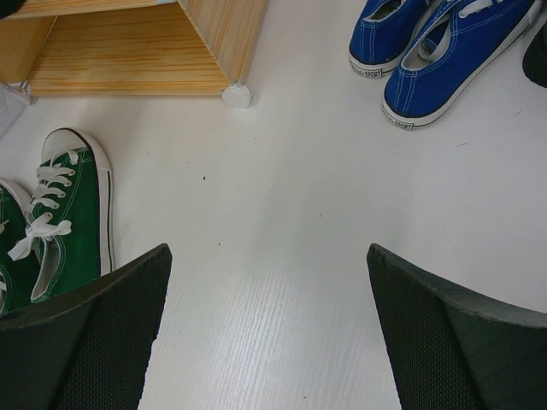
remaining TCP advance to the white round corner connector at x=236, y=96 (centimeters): 29.6
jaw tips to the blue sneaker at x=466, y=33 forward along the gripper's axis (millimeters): 258
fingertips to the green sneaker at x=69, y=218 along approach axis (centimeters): 16.4
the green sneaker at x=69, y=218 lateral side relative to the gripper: left
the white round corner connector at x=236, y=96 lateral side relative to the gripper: left
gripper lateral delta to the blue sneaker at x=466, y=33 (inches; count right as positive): 7.7
